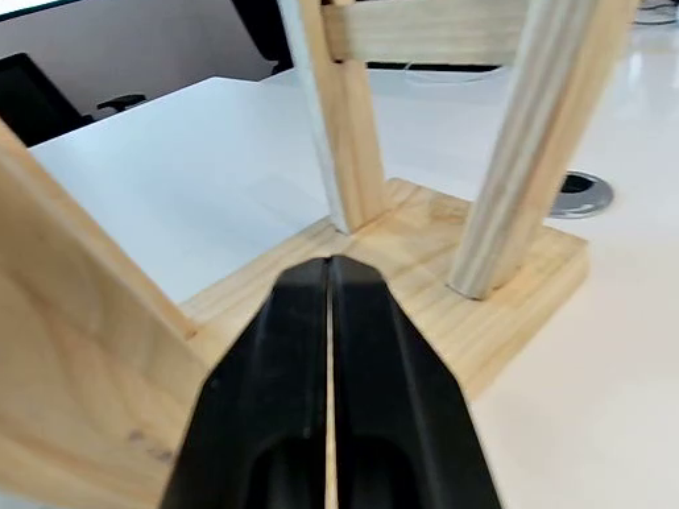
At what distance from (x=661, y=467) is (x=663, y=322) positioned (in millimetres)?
73

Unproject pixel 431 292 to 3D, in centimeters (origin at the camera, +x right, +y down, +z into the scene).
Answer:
(4.7, 1.9, 20.7)

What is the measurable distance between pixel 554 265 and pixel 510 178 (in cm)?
7.4

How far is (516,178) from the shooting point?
152 mm

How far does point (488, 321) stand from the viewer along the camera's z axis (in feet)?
0.610

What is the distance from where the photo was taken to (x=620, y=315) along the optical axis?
196 mm

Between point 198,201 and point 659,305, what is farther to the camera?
point 198,201

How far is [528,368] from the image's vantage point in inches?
7.14

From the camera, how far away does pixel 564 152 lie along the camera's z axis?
15.1 centimetres

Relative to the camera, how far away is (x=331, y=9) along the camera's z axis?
0.194 meters

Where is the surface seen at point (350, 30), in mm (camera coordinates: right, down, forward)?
(5, -107, 193)

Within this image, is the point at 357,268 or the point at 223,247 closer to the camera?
the point at 357,268

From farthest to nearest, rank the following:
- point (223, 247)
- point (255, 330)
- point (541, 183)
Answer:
point (223, 247), point (541, 183), point (255, 330)

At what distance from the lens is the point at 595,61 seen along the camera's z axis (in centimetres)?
12.5

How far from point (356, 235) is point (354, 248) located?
13 millimetres

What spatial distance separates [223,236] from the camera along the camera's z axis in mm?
317

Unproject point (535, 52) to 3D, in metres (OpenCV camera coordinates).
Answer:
(0.060, -0.062, 0.127)

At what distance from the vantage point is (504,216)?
162 millimetres

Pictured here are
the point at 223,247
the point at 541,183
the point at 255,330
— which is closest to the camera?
the point at 255,330

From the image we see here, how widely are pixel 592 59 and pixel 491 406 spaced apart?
0.130 metres

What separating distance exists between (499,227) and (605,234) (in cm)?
12.0

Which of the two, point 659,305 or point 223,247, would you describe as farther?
point 223,247
